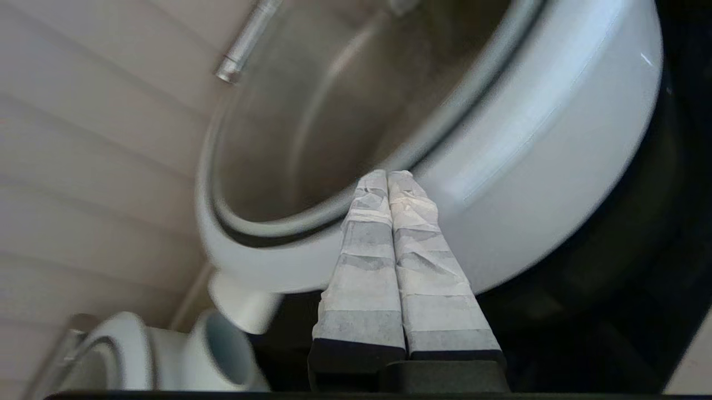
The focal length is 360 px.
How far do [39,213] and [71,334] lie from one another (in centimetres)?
13.7

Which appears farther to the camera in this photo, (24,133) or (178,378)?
(24,133)

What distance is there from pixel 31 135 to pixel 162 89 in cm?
13.1

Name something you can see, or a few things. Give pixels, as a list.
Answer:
- pot wall (534, 166)
- lid (345, 110)

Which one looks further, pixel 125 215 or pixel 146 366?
pixel 125 215

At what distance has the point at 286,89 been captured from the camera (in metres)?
0.37

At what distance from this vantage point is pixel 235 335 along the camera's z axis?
28.8cm

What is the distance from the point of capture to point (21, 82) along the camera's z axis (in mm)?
343

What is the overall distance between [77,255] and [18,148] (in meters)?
0.13

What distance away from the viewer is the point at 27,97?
34.8cm

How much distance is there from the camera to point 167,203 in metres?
0.45

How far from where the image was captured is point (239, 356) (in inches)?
10.86

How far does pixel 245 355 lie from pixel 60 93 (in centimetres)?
32.3

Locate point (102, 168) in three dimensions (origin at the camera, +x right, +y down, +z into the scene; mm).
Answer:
(-284, -41, 401)

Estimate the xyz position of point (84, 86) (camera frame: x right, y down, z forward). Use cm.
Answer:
(-28.0, -12.2, 36.8)

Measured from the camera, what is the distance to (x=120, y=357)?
10.80 inches

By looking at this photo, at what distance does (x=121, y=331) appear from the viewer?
12.00 inches

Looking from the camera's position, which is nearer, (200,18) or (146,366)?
(146,366)
